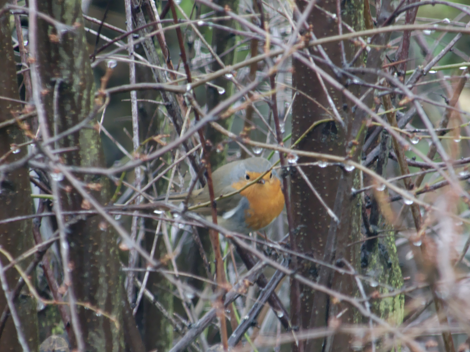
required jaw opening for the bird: 7 centimetres
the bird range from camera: 77 centimetres
